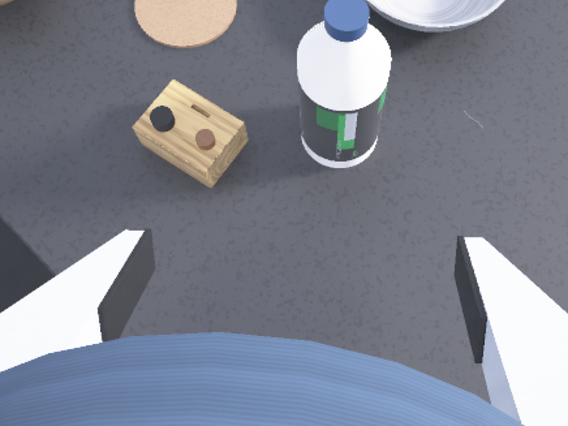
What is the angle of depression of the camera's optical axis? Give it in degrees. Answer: 71
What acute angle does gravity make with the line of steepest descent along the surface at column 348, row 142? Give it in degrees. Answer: 0
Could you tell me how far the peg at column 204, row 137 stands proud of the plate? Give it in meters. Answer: 0.01
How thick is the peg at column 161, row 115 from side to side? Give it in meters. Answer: 0.02
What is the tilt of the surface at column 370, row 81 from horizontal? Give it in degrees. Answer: 60
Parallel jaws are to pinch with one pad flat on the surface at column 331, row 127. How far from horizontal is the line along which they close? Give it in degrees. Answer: 0
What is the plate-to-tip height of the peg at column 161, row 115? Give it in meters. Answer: 0.01
